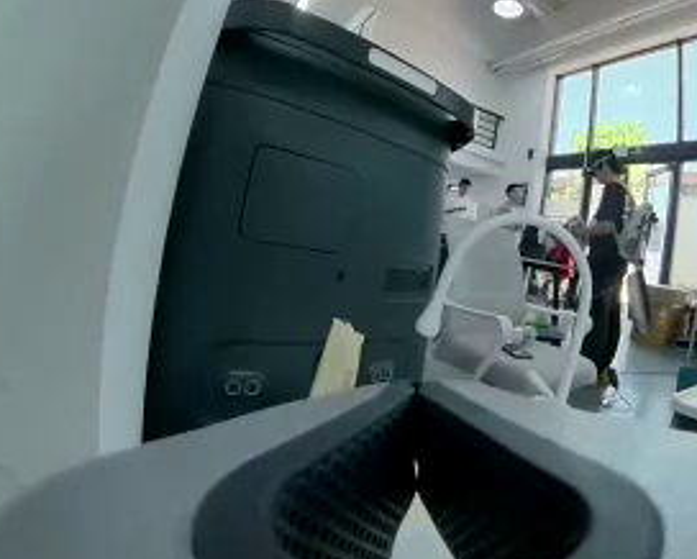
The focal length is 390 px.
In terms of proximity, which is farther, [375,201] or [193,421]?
[375,201]

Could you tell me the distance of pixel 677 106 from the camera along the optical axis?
12.415 ft

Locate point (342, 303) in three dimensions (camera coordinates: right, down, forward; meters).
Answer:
(-0.010, 0.036, 0.578)

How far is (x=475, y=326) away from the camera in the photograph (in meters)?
1.226

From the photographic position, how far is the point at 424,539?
37.9cm

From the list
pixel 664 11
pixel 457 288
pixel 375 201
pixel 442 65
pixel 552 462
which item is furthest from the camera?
pixel 442 65

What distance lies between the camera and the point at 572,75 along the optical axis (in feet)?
17.468

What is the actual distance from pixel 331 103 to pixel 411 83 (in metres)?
0.117

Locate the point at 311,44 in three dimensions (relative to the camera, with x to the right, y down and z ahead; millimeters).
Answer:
(-52, -275, 408)

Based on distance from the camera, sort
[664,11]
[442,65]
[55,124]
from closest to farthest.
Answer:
[55,124] < [664,11] < [442,65]

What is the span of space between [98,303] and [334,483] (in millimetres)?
147

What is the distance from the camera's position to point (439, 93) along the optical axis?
20.58 inches

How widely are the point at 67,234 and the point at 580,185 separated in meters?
6.695

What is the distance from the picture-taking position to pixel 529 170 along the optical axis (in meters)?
6.059

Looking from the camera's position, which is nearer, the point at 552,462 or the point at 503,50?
the point at 552,462

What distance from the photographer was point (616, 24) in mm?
3935

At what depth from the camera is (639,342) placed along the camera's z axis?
149.30 inches

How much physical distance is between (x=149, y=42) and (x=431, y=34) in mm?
6708

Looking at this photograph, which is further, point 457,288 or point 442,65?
point 442,65

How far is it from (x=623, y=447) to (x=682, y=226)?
5.857 metres

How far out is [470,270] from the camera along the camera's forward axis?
4.540 ft

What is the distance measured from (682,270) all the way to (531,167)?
305.1 centimetres

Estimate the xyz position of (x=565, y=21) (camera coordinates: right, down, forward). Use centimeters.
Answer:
(336.5, -397.5, 456.6)
